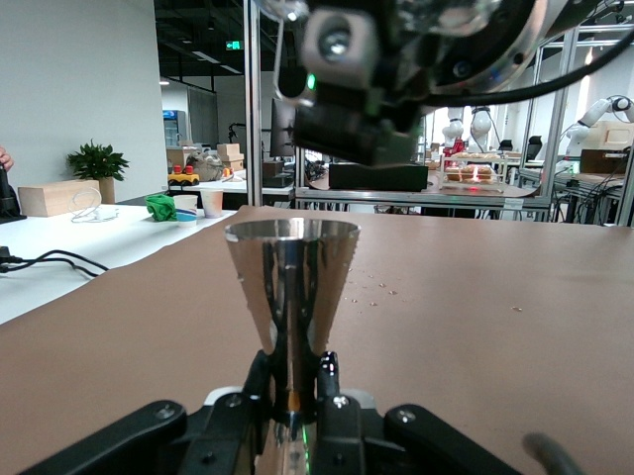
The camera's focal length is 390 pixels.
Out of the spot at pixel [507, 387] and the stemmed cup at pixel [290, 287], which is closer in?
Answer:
the stemmed cup at pixel [290, 287]
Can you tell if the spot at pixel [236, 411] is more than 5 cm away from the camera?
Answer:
yes
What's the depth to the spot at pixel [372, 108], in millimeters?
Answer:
177 mm
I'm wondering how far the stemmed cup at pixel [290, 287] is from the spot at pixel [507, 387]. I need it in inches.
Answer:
14.0 in
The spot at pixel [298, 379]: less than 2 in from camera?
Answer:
no
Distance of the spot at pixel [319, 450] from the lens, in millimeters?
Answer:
89 mm
